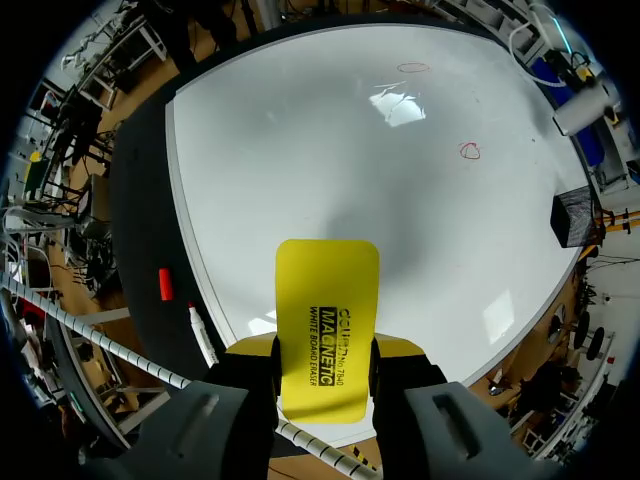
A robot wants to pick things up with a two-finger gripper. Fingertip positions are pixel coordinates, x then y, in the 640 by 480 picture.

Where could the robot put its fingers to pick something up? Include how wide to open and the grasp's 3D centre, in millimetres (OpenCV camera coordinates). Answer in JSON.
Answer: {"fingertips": [[153, 284], [182, 285]], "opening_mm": 57, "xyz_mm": [-192, 49, 200]}

